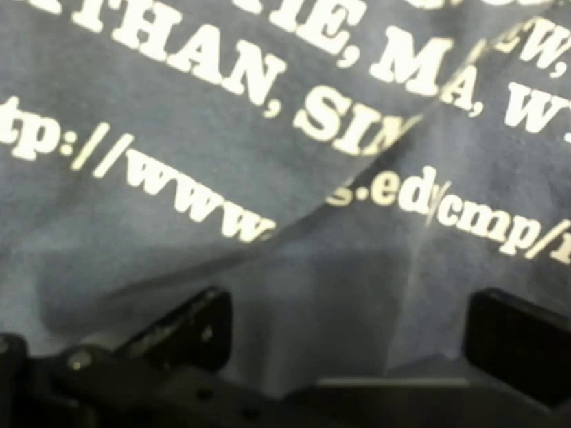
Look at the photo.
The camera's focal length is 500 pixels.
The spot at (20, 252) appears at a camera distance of 5.0 inches.
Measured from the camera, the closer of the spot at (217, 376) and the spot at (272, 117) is the spot at (217, 376).
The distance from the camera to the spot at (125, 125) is 5.0 inches.
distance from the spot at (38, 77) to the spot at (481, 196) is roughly 4.9 inches
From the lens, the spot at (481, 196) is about 5.9 inches away.
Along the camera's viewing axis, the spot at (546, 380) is 3.7 inches out.
